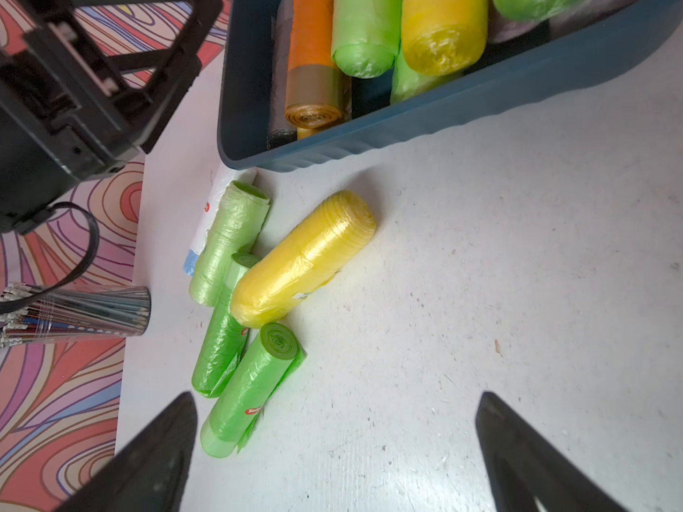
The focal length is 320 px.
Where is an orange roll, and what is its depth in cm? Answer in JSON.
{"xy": [318, 95], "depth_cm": 24.1}
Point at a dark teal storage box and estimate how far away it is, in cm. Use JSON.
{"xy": [521, 73], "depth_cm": 14.7}
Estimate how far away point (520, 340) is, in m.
0.190
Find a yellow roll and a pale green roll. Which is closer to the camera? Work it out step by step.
Yellow roll: pixel (337, 229), depth ≈ 24.8 cm
Pale green roll: pixel (243, 210), depth ≈ 34.6 cm
Comparison: 24.8 < 34.6
Closer to the camera: yellow roll
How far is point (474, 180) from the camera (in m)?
0.221
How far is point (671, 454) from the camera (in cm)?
14.5
